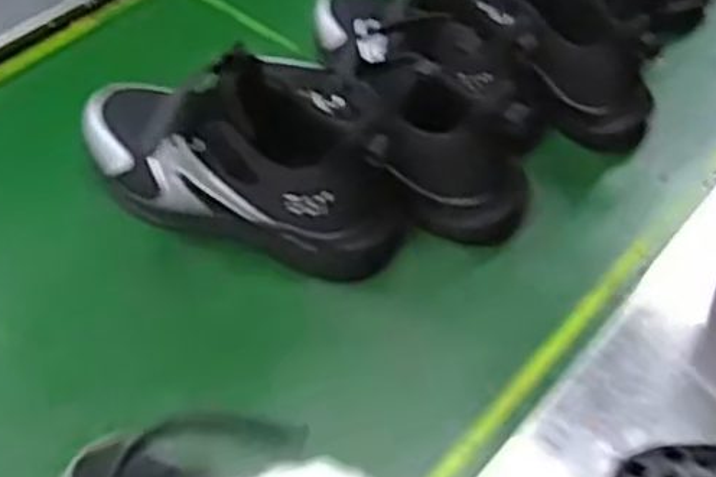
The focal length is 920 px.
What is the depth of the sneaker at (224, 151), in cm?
66.5
